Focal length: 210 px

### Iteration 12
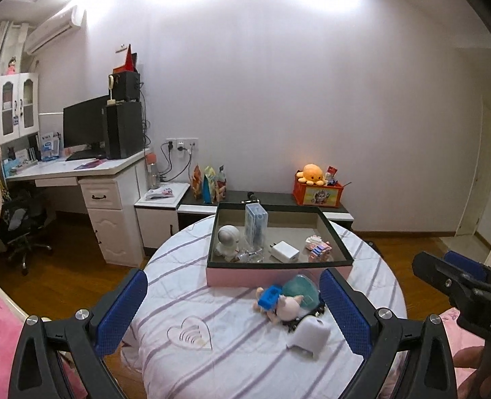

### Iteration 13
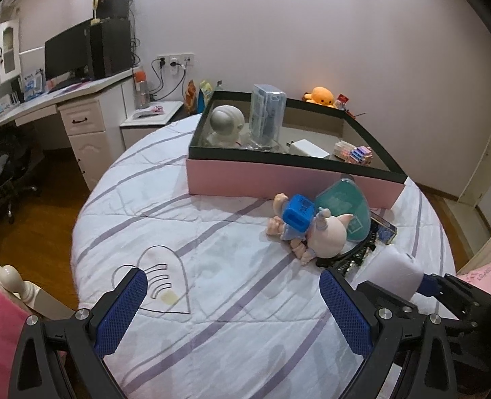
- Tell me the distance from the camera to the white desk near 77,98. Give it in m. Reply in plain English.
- Roughly 0.70 metres.
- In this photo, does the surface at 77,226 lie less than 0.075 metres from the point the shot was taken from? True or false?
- false
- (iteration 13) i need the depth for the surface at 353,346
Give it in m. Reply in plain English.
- The surface at 353,346 sits about 0.06 metres away.
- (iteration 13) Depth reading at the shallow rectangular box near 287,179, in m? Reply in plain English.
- Its depth is about 0.22 metres.
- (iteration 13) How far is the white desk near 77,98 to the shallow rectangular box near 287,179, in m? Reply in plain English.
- Approximately 1.11 metres.
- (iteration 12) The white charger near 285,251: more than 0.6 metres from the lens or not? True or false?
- false
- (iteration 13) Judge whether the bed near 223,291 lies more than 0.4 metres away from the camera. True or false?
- false
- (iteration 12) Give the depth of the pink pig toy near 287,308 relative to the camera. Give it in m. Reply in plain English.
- Its depth is about 0.28 metres.
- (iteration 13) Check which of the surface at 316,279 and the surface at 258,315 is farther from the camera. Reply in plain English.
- The more distant is the surface at 316,279.
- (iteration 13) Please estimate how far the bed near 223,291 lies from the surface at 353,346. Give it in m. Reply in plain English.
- Straight line: 0.11 metres.
